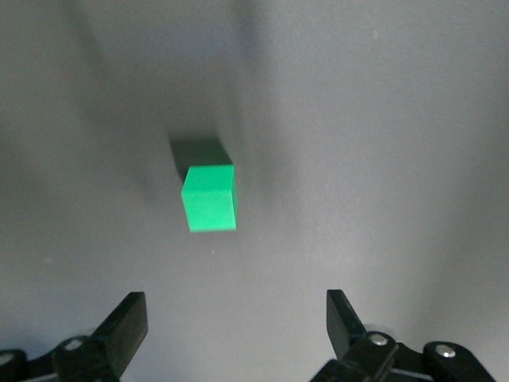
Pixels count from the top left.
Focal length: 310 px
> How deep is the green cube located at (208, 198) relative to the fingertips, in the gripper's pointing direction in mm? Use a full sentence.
The remaining forward travel before the fingers are even with the green cube located at (208, 198) is 51 mm.
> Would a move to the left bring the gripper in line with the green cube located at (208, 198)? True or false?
true
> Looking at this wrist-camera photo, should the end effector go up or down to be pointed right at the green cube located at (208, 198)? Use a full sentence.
In this camera frame, the fingers aim at the green cube located at (208, 198) once they move up.
